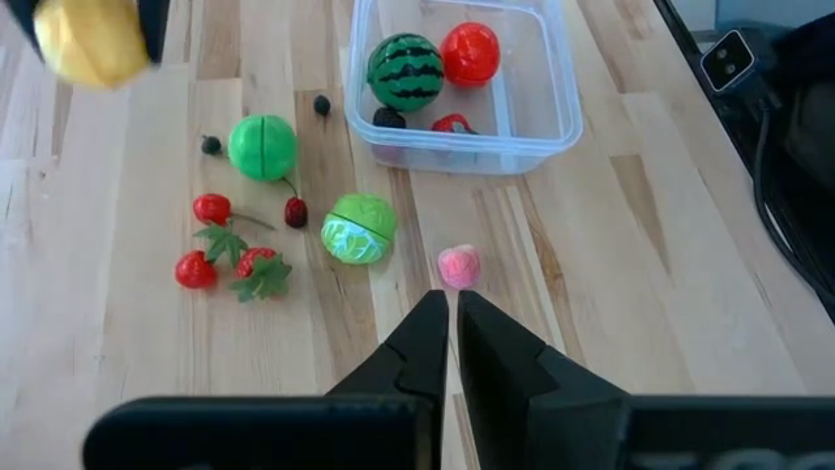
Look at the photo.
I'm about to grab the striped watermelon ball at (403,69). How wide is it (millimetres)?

Maybe 60 mm.

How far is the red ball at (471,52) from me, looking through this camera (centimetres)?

The camera is 34.9 cm from the red ball at (471,52).

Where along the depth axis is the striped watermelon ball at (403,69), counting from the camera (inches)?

It's roughly 13.0 in from the lens.

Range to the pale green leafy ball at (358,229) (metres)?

Looks like 0.284 m.

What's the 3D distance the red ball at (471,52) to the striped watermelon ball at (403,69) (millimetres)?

Best guess: 63 mm.

